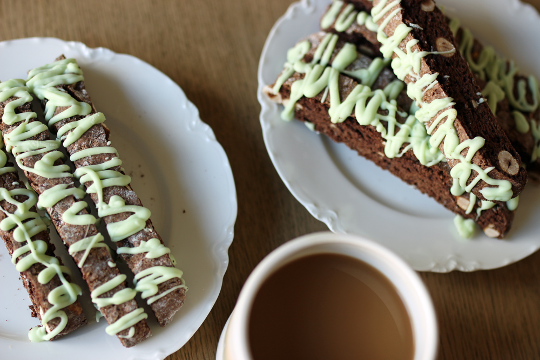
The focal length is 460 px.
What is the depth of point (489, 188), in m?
0.25
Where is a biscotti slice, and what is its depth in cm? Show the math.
Location: (109, 185)
Endpoints: (47, 65), (174, 313)
Size in the image = sqrt((174 - 47)^2 + (313 - 65)^2) = 279 px
Actual size: about 14.5 cm
Distance = focal length * actual size / size in the image = 460 * 14.5 / 279 = 23.9 cm
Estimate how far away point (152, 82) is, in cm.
28.3
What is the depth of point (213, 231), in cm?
26.2
